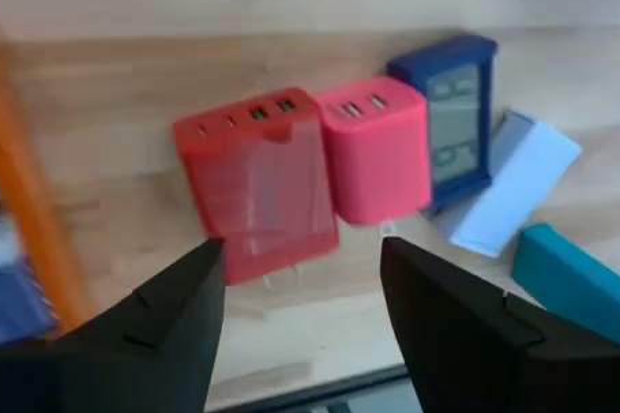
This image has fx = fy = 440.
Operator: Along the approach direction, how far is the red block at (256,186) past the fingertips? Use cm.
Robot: ~3.1 cm
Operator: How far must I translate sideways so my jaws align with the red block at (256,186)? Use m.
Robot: left: 0.013 m
